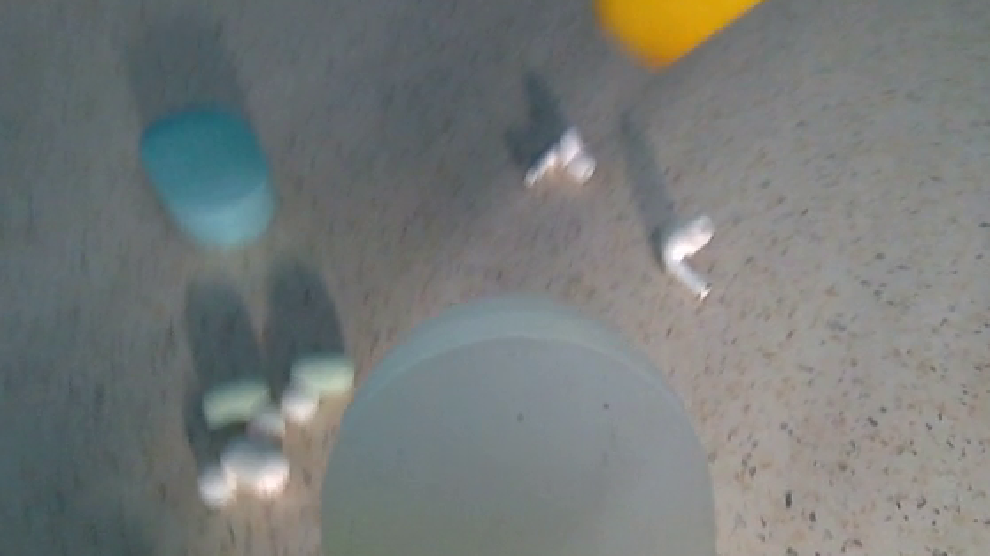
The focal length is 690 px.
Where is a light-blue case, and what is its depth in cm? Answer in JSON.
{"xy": [209, 174], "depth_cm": 24.9}
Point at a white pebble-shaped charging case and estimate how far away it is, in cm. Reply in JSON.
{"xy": [516, 537], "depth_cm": 6.4}
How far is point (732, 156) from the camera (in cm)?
31.4
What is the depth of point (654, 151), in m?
0.312
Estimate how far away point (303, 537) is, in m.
0.209
